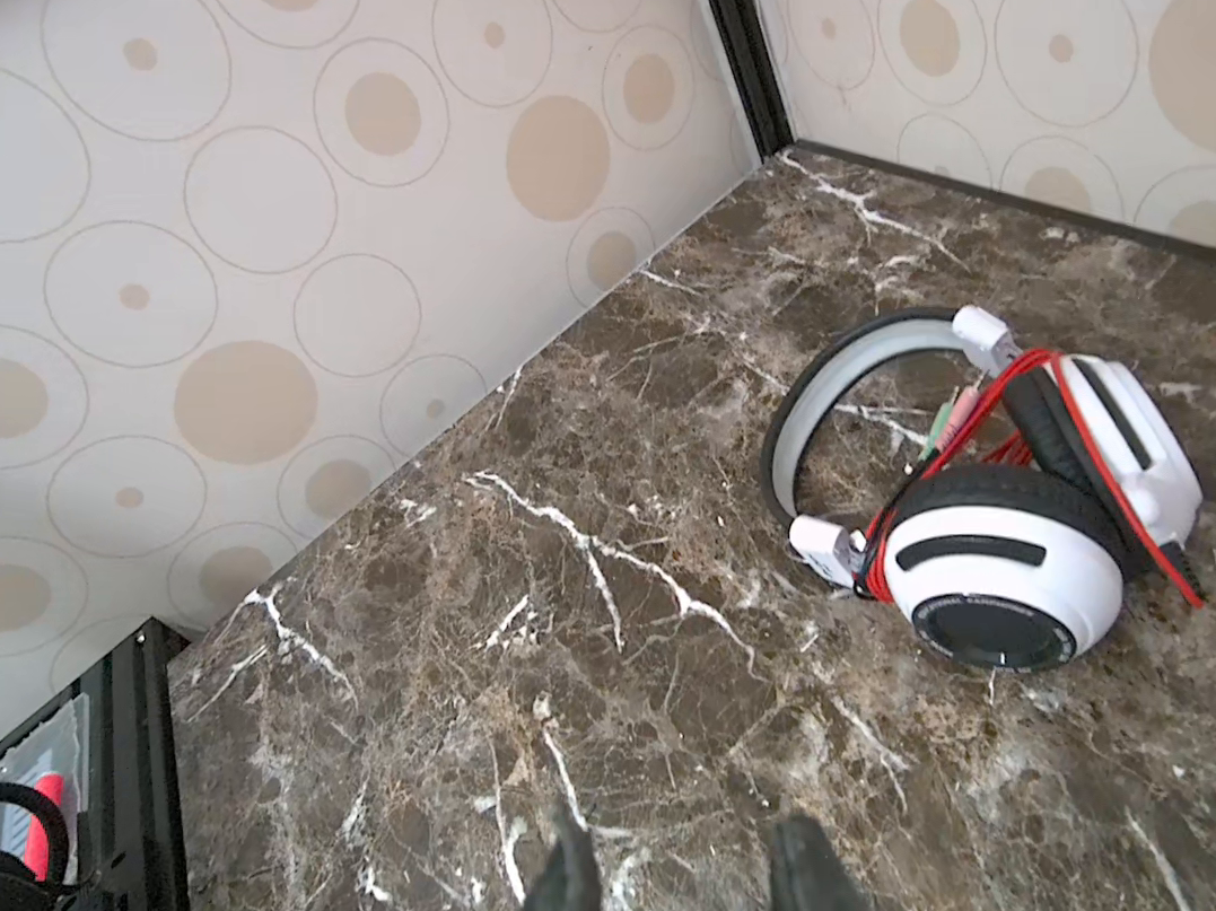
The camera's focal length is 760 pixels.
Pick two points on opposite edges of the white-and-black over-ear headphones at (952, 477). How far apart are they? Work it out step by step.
Real size ≈ 23.6 cm
Edges: (780, 410), (1193, 572)
Apparent size = √((1193 − 780)² + (572 − 410)²) = 444 px
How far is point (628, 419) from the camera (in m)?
0.587
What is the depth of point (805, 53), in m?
0.717
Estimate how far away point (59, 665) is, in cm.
63.4
